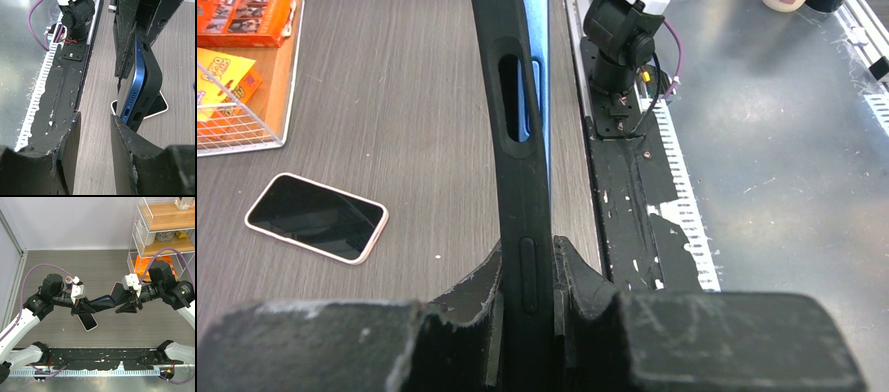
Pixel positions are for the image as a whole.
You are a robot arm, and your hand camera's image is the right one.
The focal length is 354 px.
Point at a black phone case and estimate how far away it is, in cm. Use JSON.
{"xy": [523, 188], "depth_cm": 8.0}
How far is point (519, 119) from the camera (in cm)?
8.1
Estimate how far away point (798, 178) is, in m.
0.49
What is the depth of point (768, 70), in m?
0.58
